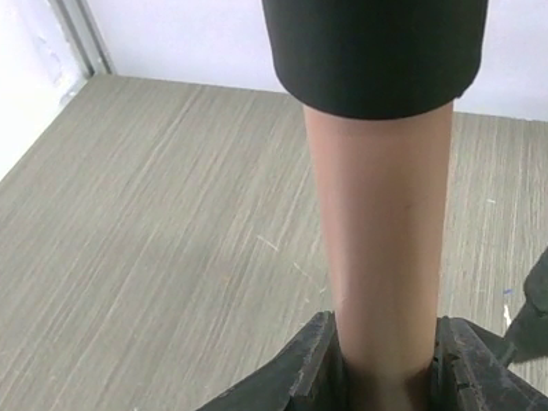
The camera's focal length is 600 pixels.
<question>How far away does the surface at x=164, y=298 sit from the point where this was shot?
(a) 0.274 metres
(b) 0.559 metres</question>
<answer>(b)</answer>
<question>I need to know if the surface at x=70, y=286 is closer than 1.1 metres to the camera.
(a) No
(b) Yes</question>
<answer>(b)</answer>
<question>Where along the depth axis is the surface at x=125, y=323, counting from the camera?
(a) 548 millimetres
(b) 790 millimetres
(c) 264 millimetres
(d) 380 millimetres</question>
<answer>(a)</answer>
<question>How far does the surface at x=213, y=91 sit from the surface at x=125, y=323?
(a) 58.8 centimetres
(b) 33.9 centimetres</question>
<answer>(b)</answer>
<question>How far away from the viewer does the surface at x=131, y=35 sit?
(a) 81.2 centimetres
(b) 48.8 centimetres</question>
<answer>(a)</answer>
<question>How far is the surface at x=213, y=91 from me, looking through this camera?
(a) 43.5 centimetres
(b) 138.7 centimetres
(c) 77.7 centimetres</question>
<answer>(c)</answer>
